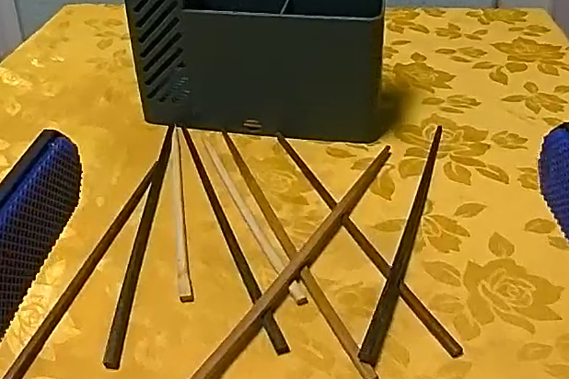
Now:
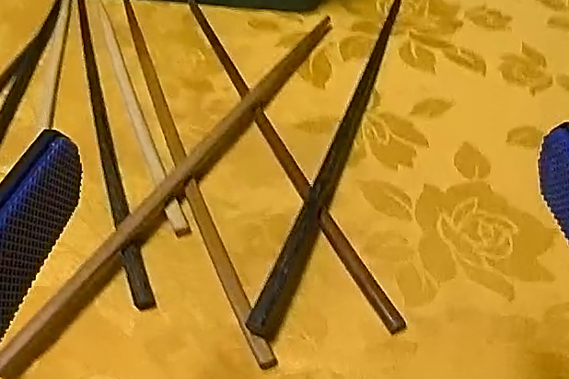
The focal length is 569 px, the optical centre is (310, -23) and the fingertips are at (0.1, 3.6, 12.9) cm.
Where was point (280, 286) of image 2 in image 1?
[377, 330]
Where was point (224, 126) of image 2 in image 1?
[322, 230]
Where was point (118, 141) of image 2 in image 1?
[242, 242]
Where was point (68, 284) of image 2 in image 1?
[226, 341]
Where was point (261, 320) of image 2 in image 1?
[367, 353]
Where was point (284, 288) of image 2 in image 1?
[380, 331]
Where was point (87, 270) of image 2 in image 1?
[239, 332]
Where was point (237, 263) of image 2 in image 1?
[343, 319]
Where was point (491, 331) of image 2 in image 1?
[520, 353]
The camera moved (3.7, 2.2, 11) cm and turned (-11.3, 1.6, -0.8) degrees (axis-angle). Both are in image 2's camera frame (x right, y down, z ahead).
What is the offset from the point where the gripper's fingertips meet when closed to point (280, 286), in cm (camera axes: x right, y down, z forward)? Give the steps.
In image 1: (377, 330)
Lens distortion: too large to triangulate
Depth by eye ≈ 18.9 cm
Right of the camera ≈ -1.1 cm
Down from the camera ≈ 11.5 cm
Offset = (right, down, depth) - fingertips = (-1.1, 11.5, 18.9) - (0.1, 3.6, 12.9) = (-1.2, 7.9, 6.0) cm
If I closed now, would that point be between the fingertips? no
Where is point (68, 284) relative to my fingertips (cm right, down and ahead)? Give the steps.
In image 1: (226, 341)
Lens distortion: too large to triangulate
Depth by eye ≈ 18.3 cm
Right of the camera ≈ -9.4 cm
Down from the camera ≈ 12.0 cm
Offset = (right, down, depth) - fingertips = (-9.4, 12.0, 18.3) - (0.1, 3.6, 12.9) = (-9.5, 8.4, 5.4) cm
If I closed now, would that point be between the fingertips? no
